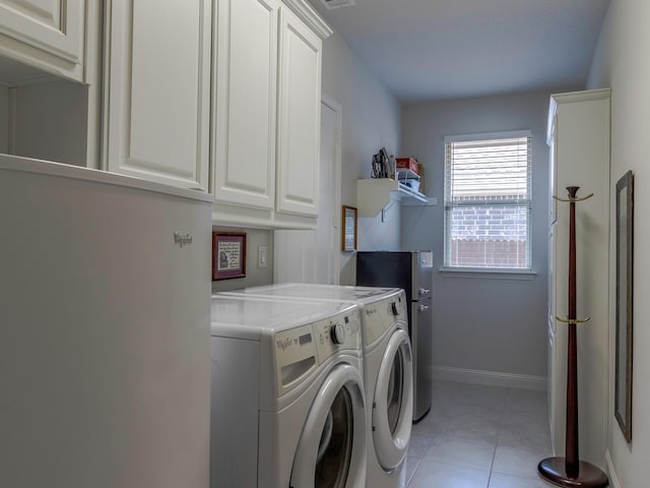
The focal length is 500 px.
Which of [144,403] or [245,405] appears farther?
[245,405]

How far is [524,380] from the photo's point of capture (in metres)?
4.47

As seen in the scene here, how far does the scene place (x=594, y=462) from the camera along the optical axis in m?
2.82

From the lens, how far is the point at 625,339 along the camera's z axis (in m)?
2.26

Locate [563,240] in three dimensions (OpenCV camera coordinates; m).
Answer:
(1.39, -0.02, 2.91)

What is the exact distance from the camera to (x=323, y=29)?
240 centimetres

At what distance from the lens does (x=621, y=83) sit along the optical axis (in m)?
2.49

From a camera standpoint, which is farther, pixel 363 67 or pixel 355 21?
pixel 363 67

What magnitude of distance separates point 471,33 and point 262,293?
2.31 meters

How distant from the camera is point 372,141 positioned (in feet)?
13.3

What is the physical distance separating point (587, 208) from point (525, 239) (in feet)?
5.68

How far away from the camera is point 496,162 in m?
4.64

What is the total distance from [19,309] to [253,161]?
129cm

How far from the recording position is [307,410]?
1.26 m

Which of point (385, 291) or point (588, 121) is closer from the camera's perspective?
point (385, 291)

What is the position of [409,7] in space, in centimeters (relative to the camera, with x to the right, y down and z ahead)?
(50, -140, 296)

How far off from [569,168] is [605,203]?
0.93ft

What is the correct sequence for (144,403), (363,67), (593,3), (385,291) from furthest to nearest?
(363,67) > (593,3) > (385,291) > (144,403)

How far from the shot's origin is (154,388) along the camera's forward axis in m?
0.82

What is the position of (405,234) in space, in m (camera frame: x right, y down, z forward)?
(0.79, -0.09, 4.92)

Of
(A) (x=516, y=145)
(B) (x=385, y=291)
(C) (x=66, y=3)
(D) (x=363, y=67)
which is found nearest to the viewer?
(C) (x=66, y=3)

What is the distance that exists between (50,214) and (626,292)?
2.37 m

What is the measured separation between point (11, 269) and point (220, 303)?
3.62 ft
